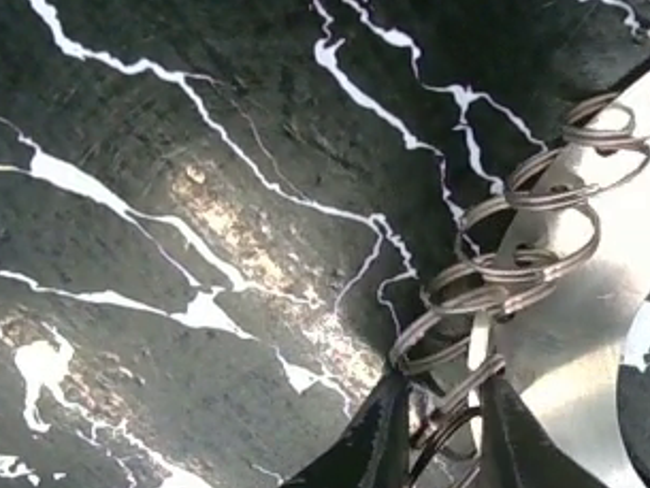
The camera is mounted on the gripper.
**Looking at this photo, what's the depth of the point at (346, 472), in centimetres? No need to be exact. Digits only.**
10

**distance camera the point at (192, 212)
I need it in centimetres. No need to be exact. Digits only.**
14

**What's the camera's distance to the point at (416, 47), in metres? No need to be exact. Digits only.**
0.13

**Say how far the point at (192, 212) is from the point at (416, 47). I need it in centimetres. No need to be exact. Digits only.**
5

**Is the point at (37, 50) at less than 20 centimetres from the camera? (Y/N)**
Y

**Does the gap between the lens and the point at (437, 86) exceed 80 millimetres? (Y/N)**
Y

